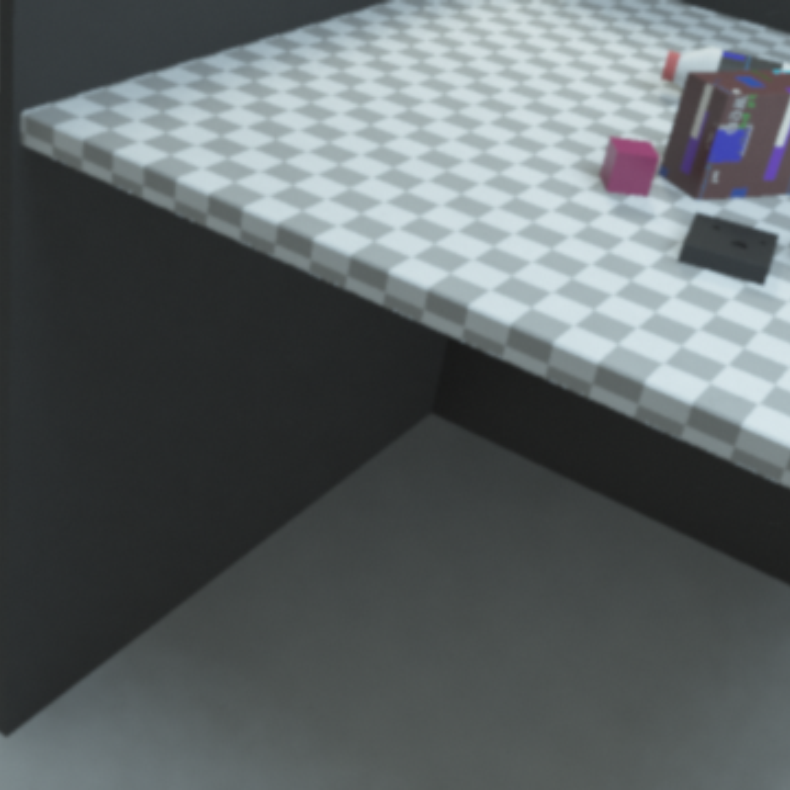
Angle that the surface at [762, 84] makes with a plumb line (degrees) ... 88
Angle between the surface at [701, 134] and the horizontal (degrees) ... 90
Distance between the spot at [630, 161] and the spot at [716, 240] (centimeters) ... 12.3
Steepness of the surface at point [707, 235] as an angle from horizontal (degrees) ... 0
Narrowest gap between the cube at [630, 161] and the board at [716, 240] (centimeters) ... 6.2
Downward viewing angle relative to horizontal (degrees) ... 32
